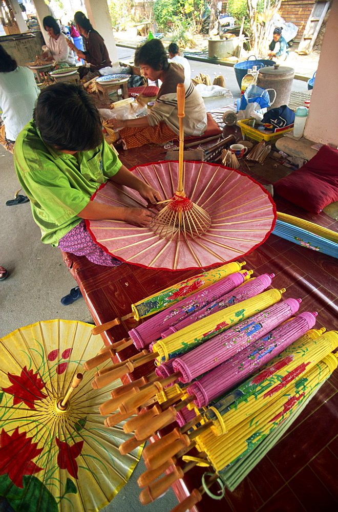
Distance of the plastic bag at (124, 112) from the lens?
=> Looks like 7 feet.
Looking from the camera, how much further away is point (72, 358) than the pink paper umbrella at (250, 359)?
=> It's 1 foot farther away.
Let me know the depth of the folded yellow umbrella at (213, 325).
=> 3 feet, roughly.
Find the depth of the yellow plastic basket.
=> Depth: 7 feet.
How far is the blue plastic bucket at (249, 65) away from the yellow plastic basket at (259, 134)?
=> I get 5 feet.
